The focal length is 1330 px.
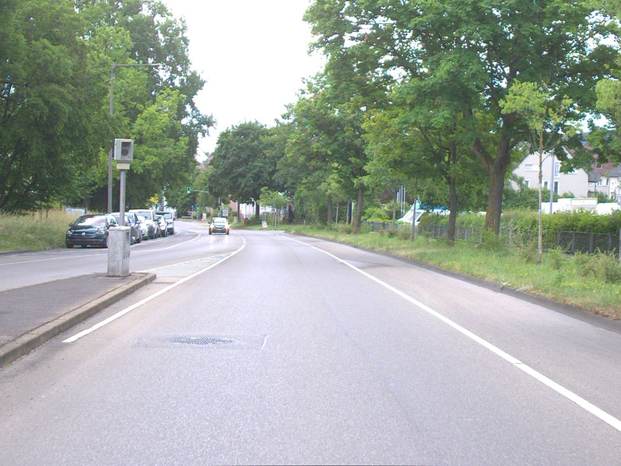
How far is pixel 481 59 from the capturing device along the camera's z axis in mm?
37589

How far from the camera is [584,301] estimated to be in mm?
20526

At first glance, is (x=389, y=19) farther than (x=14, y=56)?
No

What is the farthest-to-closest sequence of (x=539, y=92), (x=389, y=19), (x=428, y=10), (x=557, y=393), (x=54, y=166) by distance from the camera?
(x=54, y=166)
(x=389, y=19)
(x=428, y=10)
(x=539, y=92)
(x=557, y=393)

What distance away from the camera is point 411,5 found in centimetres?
3992

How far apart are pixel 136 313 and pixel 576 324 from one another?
6203 millimetres

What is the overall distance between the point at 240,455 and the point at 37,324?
7718 millimetres

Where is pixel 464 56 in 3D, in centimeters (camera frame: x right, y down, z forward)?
(437, -498, 3767)

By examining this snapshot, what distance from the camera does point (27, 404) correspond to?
10.3 metres

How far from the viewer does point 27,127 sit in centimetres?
6674

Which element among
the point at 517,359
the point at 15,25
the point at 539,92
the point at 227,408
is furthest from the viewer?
the point at 15,25

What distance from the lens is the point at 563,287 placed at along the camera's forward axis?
73.6 feet

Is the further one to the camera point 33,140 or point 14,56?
point 33,140

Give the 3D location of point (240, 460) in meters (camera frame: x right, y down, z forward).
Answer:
(-0.44, 1.39, 8.21)

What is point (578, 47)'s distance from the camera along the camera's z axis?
42.4 m

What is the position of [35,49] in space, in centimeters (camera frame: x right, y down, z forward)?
(-1182, -784, 5718)

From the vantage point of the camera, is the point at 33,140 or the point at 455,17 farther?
the point at 33,140

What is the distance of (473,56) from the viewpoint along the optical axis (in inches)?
1491

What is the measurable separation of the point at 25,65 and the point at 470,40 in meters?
18.7

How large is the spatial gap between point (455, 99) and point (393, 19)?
234 inches

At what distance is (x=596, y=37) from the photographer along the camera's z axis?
3747cm

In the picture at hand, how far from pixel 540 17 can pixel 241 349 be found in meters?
29.8

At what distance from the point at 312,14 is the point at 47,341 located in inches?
1182
